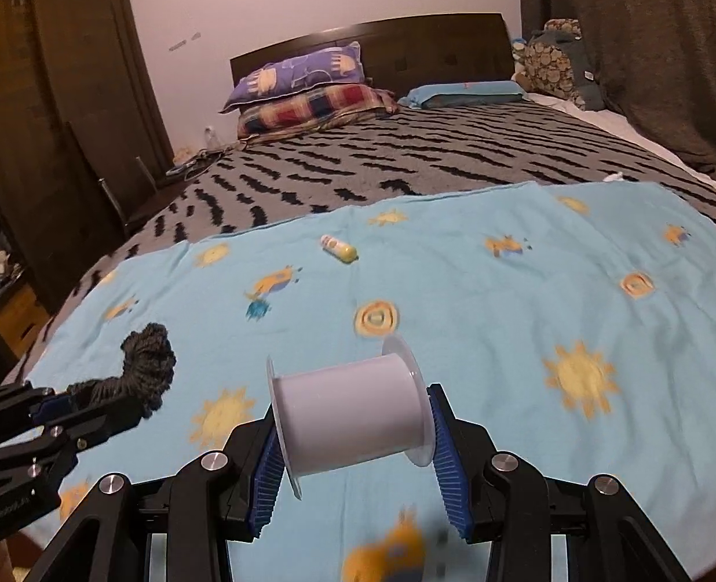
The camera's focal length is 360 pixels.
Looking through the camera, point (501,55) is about 1474 mm away.
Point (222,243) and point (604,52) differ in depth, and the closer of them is point (222,243).
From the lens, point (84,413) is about 122 mm away.
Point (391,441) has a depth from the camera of 103 mm.
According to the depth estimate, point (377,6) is 1423 mm from the camera.
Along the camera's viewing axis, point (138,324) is 434 mm out.
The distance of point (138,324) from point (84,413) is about 362 mm.
